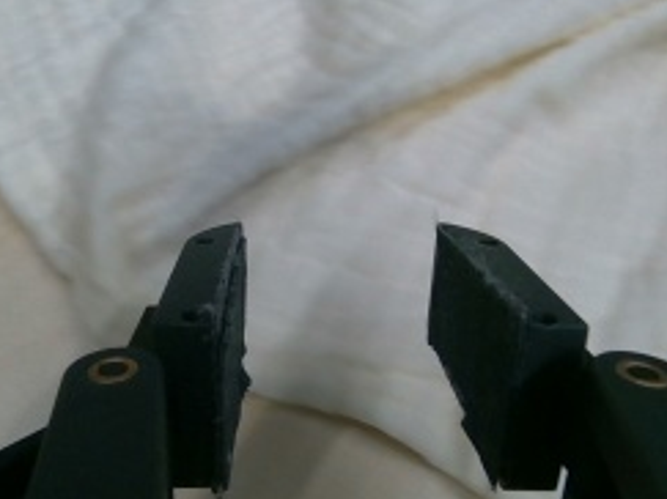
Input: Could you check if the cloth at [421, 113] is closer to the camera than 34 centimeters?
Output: Yes
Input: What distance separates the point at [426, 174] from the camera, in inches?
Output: 6.4 inches
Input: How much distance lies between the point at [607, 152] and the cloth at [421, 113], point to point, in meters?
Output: 0.054 meters
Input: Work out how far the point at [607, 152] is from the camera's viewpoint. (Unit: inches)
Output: 6.9 inches
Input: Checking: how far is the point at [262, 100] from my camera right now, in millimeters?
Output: 167 millimeters
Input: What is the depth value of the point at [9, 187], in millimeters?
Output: 145 millimeters
